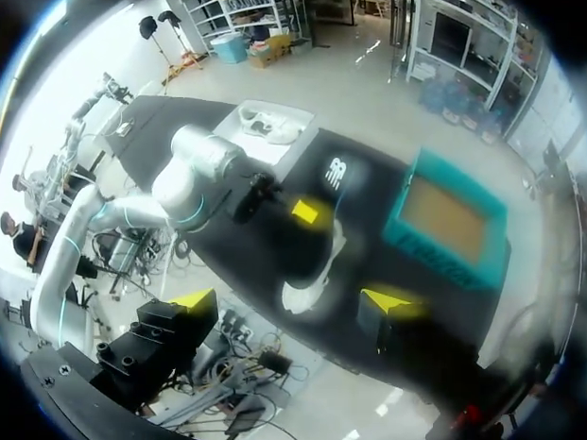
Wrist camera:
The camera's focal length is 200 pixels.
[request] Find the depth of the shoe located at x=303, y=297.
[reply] 504mm.
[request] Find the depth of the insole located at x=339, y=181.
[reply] 304mm.
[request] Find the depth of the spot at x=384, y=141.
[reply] 1650mm.
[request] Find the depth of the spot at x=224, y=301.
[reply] 1246mm.
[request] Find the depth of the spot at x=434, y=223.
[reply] 552mm.
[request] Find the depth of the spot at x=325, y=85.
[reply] 2059mm.
